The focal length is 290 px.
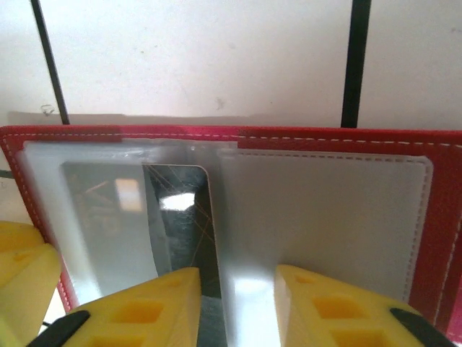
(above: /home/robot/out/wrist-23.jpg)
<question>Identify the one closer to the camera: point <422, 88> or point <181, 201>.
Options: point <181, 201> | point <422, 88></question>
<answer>point <422, 88></answer>
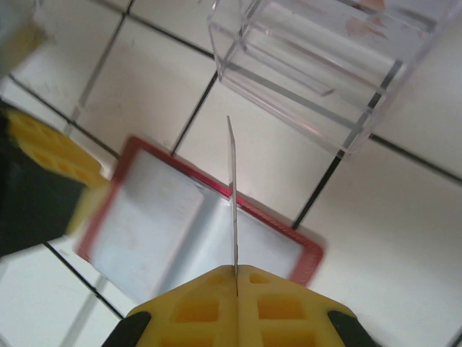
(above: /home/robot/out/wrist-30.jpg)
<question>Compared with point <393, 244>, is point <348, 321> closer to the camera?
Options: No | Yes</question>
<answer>Yes</answer>
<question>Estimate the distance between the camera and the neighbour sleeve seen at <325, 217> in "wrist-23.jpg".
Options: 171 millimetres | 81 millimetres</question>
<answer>81 millimetres</answer>
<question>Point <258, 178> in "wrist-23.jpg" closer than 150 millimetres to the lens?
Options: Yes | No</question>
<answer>Yes</answer>
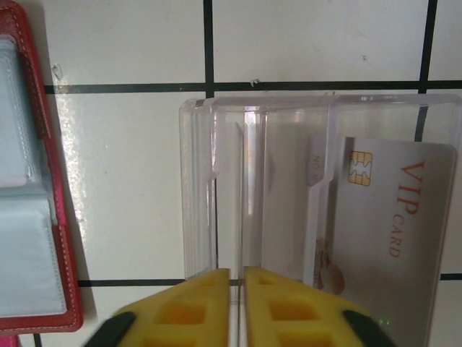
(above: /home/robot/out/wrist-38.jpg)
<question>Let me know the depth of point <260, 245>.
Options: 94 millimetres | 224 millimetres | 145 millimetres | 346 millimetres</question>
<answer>145 millimetres</answer>
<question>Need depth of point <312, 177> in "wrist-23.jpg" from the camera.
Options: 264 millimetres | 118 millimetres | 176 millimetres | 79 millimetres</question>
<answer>79 millimetres</answer>
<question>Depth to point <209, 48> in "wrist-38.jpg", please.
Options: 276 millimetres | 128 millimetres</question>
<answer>128 millimetres</answer>
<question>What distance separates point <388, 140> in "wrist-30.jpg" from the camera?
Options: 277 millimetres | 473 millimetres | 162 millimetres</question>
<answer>162 millimetres</answer>
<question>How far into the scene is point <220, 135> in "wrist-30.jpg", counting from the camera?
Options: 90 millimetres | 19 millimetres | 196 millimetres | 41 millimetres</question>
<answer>196 millimetres</answer>
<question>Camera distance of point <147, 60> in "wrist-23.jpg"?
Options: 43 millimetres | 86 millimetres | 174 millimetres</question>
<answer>86 millimetres</answer>
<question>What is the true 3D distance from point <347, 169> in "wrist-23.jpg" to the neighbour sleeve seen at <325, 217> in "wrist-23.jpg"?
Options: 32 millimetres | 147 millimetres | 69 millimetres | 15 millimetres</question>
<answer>15 millimetres</answer>
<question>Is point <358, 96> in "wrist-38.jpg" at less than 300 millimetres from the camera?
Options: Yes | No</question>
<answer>Yes</answer>
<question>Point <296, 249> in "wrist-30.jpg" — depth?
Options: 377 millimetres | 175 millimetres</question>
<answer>175 millimetres</answer>
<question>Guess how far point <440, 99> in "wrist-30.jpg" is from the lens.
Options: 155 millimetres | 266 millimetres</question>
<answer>155 millimetres</answer>
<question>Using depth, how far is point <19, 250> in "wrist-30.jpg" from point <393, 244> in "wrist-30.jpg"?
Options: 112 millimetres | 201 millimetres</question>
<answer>201 millimetres</answer>
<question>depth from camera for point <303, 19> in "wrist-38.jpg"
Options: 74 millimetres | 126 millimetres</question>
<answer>126 millimetres</answer>
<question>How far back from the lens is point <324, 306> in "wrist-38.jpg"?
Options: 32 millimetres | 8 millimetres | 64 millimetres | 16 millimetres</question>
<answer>64 millimetres</answer>
